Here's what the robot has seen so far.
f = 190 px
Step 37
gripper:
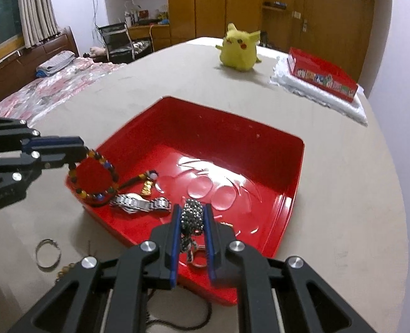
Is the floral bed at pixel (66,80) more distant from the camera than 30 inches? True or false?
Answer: true
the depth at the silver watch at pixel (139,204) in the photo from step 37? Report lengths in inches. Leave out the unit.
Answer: 9.4
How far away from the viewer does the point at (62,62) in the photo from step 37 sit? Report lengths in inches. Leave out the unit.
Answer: 57.5
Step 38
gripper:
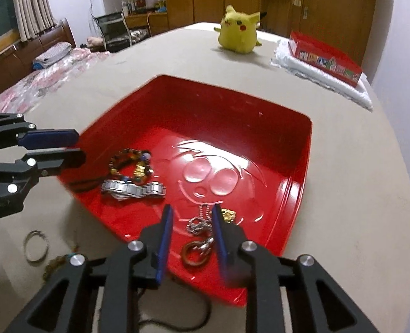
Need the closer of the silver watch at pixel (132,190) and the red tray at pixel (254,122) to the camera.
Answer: silver watch
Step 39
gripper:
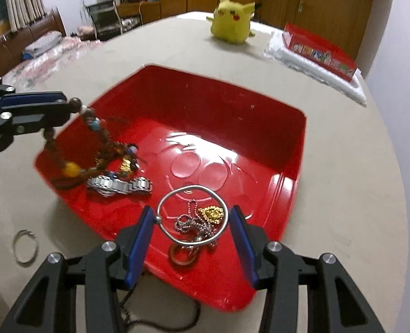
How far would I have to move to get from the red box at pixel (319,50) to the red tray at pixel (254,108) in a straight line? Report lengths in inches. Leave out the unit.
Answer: 16.6
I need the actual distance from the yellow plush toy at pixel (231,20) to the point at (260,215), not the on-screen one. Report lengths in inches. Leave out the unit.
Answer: 20.6
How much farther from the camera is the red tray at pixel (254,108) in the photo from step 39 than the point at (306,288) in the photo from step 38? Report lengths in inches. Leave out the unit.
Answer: 7.4
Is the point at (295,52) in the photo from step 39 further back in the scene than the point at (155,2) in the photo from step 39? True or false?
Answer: false
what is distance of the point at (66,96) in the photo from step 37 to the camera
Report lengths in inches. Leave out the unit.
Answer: 46.9
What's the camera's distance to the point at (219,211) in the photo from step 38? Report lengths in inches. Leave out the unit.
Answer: 4.5
